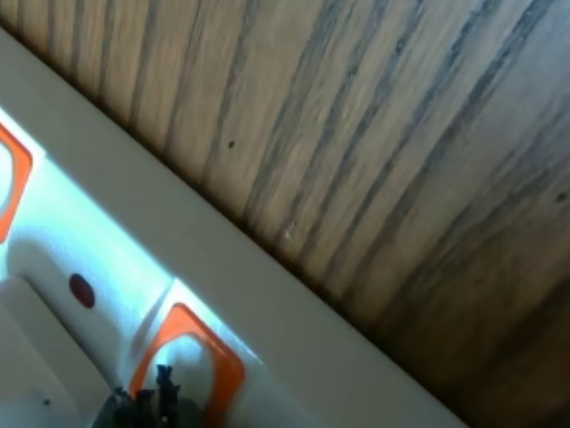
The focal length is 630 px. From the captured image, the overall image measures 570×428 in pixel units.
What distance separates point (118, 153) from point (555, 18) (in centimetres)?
7.3

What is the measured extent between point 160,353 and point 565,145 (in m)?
0.062

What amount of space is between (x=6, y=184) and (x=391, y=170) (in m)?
0.071

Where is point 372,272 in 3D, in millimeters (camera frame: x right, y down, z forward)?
(12, 9, 95)

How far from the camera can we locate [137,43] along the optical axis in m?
0.107

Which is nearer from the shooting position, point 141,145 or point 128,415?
point 128,415

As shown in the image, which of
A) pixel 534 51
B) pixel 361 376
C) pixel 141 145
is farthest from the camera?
pixel 141 145

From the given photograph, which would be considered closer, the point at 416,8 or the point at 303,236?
the point at 416,8

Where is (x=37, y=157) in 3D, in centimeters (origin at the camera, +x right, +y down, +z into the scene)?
(-4.5, -1.0, 10.7)

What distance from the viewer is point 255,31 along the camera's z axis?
9.1 cm

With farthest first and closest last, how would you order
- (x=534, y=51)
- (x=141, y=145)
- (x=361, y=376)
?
(x=141, y=145) → (x=361, y=376) → (x=534, y=51)

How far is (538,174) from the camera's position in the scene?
75mm

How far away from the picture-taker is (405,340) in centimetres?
9.7

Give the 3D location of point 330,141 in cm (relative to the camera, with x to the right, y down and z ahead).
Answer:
(0.6, -1.0, 9.1)

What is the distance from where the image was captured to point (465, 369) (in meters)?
0.092

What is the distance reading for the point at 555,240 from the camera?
7.7 centimetres

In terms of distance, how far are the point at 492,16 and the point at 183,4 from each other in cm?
4.7

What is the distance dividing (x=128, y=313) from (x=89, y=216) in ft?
0.057

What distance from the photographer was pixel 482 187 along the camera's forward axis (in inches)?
3.14

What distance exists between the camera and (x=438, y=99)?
7.9 centimetres

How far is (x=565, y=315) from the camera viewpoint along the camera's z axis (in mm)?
80

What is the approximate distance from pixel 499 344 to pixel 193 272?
0.142 ft
